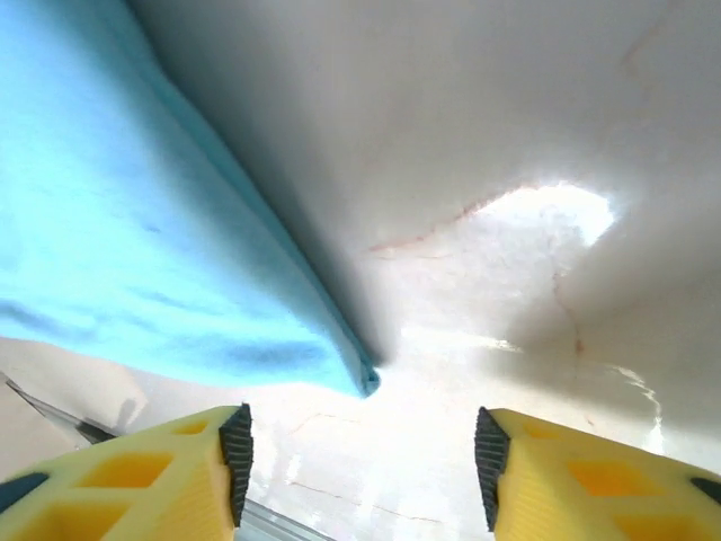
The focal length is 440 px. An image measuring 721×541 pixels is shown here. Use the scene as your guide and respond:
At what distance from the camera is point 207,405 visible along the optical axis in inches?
8.78

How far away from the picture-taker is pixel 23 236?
0.487 ft

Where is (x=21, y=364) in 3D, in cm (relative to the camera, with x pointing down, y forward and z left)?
(9.5, 44.1, 33.9)

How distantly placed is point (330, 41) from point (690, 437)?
9.8 cm

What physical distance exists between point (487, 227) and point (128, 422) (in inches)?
14.79

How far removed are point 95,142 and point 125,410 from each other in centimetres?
30.2

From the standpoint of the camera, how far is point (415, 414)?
12.9 centimetres

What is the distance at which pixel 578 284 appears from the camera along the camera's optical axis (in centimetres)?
7.5

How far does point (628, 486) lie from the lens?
0.067 m

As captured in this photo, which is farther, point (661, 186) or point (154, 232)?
point (154, 232)

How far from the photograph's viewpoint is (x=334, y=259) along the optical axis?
10.3cm

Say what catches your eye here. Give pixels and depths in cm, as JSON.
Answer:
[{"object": "light blue cloth t-shirt", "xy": [136, 227], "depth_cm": 11.2}, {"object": "pale tabletop", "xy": [507, 147], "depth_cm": 6.6}]

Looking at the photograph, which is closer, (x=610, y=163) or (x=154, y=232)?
(x=610, y=163)

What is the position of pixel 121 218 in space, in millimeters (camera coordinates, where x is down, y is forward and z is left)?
(-13, 112, 60)

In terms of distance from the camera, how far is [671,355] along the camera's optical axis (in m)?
0.075

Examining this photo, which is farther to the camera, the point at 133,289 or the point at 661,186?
the point at 133,289

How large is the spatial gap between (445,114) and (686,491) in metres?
0.063

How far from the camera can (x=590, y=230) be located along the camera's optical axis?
0.224 feet
